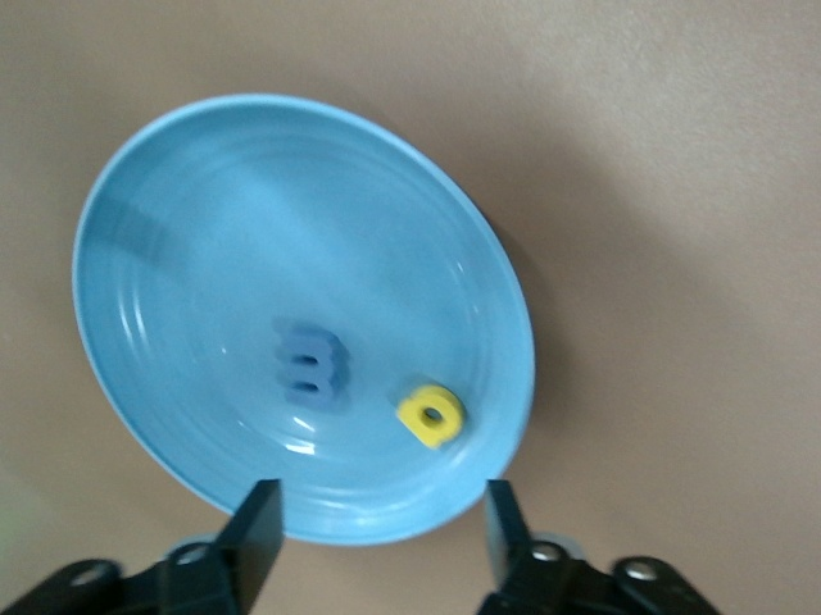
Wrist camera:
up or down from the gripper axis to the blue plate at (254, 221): up
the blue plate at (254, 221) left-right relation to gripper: left
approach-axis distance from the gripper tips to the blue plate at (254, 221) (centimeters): 4.8
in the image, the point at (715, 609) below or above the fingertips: below
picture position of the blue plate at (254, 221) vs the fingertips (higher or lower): higher
